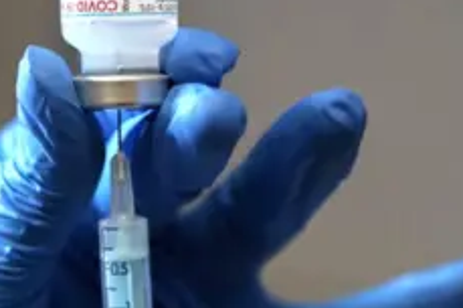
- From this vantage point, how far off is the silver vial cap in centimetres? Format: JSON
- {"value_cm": 43.4}
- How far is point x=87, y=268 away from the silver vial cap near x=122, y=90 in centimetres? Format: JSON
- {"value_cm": 6.5}
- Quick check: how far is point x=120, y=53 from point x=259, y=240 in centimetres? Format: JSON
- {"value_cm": 6.6}
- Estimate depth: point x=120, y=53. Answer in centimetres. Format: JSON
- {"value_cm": 44.2}
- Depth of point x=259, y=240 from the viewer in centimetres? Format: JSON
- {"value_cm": 48.0}
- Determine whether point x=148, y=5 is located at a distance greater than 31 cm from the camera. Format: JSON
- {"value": true}
